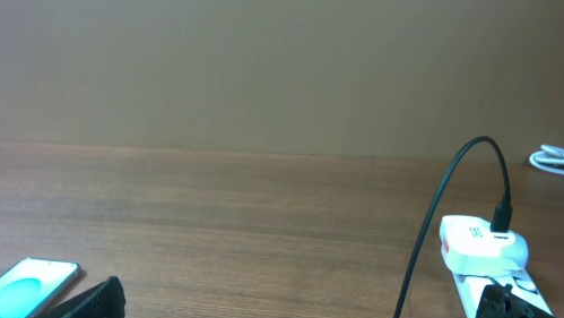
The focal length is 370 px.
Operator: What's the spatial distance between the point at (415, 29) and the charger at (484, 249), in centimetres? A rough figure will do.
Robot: 35 cm.
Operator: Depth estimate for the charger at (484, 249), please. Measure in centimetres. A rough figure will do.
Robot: 31 cm.
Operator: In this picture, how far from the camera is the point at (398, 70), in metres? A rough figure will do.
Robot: 0.57 m.
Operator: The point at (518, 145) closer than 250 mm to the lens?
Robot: No.
